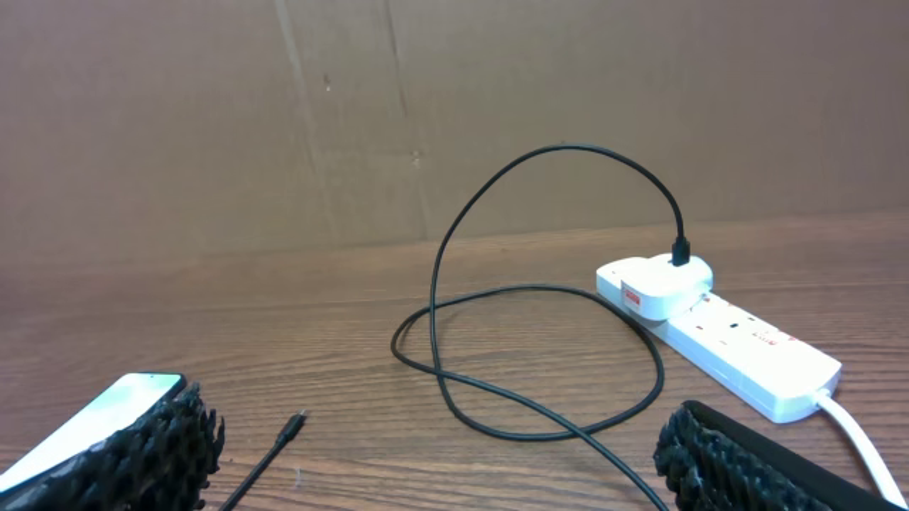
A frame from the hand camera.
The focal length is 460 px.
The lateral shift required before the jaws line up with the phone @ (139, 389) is 29.1 cm to the left.
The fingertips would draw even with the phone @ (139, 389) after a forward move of 26.0 cm.
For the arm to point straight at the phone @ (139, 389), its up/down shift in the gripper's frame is 22.1 cm down.
